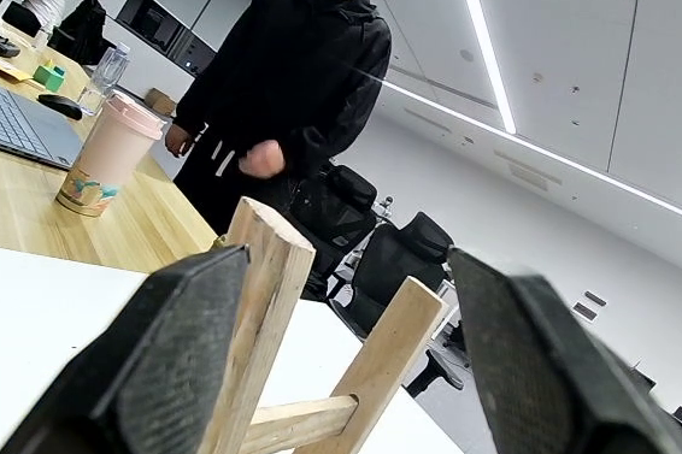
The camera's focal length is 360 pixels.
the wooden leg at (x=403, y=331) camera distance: 26.0 centimetres.
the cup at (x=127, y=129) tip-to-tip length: 19.3 centimetres.
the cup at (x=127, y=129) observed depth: 55.9 centimetres.
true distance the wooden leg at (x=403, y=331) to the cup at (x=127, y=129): 52.3 centimetres.
